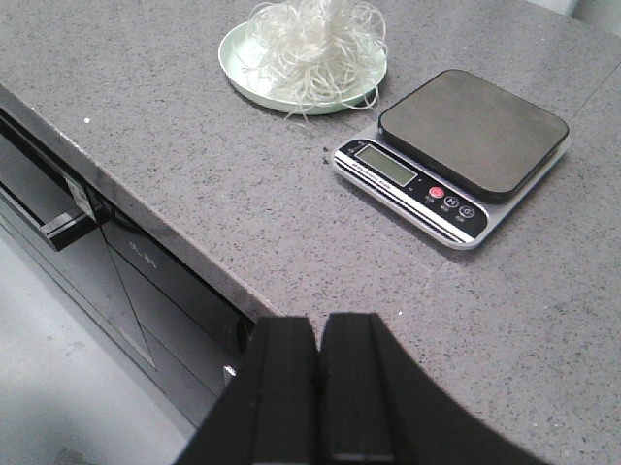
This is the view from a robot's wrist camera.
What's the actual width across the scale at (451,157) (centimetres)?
14.2cm
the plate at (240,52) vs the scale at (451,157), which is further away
The plate
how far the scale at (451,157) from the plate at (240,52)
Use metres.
0.272m
